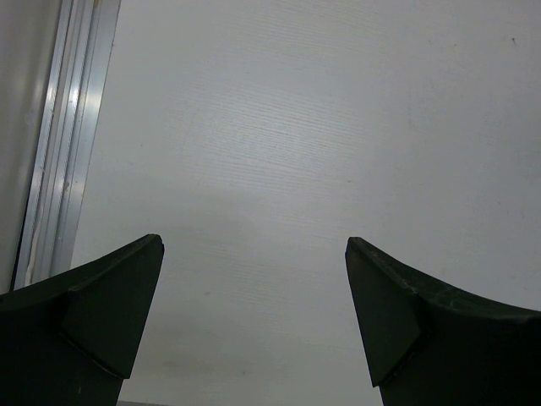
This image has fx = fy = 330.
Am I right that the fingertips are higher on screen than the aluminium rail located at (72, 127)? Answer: no
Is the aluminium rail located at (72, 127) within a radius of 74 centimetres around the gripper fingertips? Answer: yes
